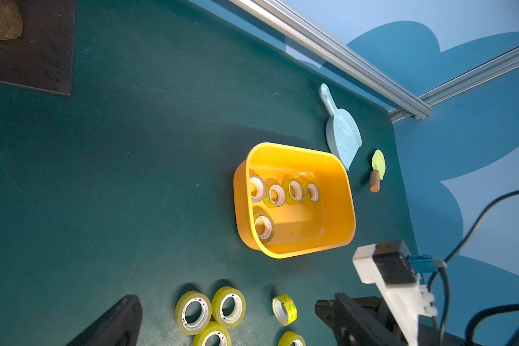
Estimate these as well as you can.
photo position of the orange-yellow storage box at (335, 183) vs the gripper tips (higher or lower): higher
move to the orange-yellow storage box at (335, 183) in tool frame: 202 mm right, 97 mm down, 293 mm forward
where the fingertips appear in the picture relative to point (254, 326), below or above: above
